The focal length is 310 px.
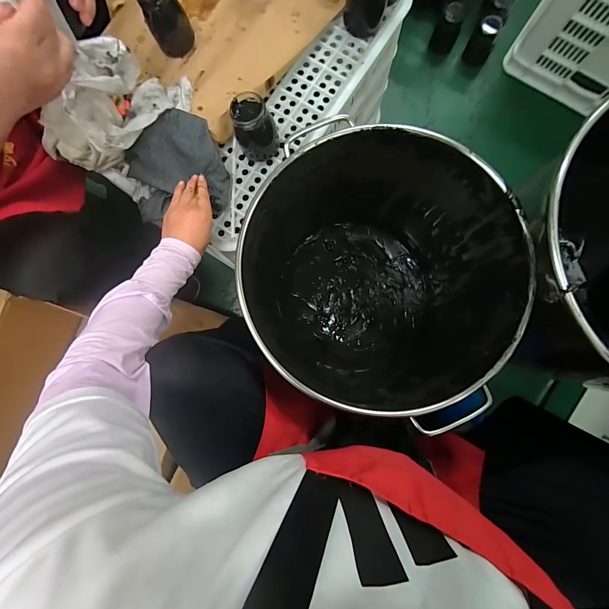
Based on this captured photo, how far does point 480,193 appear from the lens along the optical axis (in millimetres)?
477

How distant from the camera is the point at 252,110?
46.7 cm

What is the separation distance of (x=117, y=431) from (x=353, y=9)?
0.678 m

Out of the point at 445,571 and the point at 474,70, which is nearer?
the point at 445,571

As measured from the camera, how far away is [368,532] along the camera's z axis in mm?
219

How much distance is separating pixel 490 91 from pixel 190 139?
2.827ft

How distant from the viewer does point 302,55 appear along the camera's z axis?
0.551m

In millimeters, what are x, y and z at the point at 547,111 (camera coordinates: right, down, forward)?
(685, -546, 873)

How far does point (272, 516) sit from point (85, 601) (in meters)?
0.105

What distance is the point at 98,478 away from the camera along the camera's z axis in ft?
0.634

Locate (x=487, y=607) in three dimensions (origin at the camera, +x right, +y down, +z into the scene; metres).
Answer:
(0.110, 0.182, 0.186)

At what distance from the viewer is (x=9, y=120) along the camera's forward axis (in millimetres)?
316

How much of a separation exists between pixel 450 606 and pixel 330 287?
0.657 m

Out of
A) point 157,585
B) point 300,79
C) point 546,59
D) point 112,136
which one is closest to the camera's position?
point 157,585

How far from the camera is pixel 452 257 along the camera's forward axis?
0.626m

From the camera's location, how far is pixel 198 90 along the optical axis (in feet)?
1.789

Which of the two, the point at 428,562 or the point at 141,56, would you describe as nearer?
the point at 428,562

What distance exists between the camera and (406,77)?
84.5 centimetres

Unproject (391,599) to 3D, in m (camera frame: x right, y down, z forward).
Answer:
(0.051, 0.174, 0.182)

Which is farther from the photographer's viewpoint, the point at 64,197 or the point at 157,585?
the point at 64,197

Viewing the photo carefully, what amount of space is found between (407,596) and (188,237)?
462 millimetres

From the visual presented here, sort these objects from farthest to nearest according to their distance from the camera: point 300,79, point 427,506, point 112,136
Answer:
point 300,79, point 112,136, point 427,506

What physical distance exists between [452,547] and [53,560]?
9.44 inches
